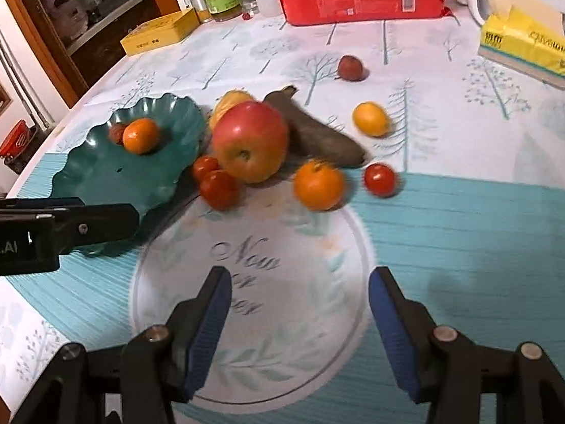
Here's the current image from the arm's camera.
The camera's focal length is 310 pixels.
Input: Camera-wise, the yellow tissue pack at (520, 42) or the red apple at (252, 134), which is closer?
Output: The red apple
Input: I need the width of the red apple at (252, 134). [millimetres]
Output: 64 mm
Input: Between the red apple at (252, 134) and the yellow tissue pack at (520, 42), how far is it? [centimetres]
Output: 35.4 cm
